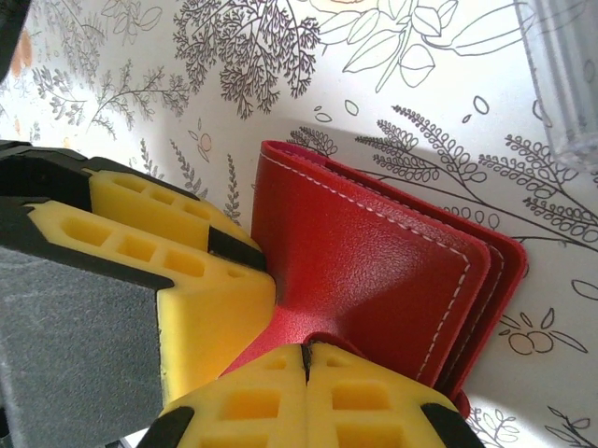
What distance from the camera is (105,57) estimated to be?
202 millimetres

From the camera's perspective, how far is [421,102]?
9.0 cm

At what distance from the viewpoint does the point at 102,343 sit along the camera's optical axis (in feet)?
0.247

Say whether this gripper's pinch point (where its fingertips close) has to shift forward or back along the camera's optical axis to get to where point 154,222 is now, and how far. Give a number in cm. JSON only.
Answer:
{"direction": "forward", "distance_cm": 2.5}

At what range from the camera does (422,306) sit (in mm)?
79

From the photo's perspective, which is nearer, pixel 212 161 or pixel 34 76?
pixel 212 161

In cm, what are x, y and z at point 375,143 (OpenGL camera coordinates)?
(2.0, 2.2, -10.0)

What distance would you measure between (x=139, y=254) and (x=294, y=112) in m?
0.064

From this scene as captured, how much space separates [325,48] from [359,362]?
0.086 metres

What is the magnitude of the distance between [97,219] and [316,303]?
0.061 meters

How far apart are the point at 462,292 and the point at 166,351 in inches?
2.51

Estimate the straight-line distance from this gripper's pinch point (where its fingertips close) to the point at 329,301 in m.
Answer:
0.017

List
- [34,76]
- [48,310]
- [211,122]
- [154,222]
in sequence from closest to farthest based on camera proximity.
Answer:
1. [48,310]
2. [154,222]
3. [211,122]
4. [34,76]

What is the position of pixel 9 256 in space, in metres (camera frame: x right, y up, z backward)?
(-0.053, -0.006, -0.065)

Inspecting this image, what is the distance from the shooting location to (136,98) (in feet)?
0.606

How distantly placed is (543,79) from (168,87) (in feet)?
0.476

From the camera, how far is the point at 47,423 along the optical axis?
0.258 feet

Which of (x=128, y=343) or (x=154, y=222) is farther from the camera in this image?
(x=154, y=222)

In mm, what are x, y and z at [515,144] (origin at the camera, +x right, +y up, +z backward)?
(46, 17, -78)

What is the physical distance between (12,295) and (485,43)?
0.109 m

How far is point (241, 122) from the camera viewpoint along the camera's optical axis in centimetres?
13.5

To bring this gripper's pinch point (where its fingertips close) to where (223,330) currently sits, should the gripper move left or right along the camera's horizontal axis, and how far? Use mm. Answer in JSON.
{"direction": "left", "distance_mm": 21}

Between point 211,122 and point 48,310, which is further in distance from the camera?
point 211,122

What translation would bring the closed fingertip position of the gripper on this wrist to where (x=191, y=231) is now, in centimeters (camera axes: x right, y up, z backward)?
(-3.8, 3.3, -2.7)

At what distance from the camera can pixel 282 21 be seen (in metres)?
0.114

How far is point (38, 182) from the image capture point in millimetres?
111

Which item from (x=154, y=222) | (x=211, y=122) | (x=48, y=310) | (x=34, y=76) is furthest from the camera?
(x=34, y=76)
